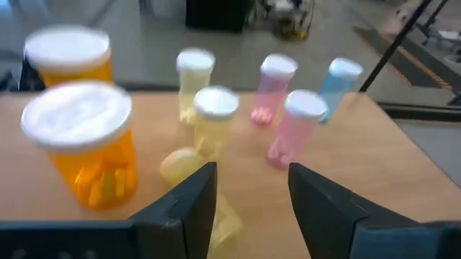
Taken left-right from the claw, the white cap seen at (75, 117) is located 8.7 centimetres to the left.
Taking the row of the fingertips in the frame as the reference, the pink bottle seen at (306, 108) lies above it.
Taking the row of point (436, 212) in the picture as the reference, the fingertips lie above it.
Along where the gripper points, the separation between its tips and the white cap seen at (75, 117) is 1.2 centimetres.
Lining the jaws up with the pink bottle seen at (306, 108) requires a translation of 4.1 centimetres to the right and 1.6 centimetres up.
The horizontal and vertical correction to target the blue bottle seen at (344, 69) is 9.5 centimetres to the right and 3.6 centimetres up.
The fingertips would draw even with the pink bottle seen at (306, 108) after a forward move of 6.1 centimetres.
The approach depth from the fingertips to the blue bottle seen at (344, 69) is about 12.9 centimetres.
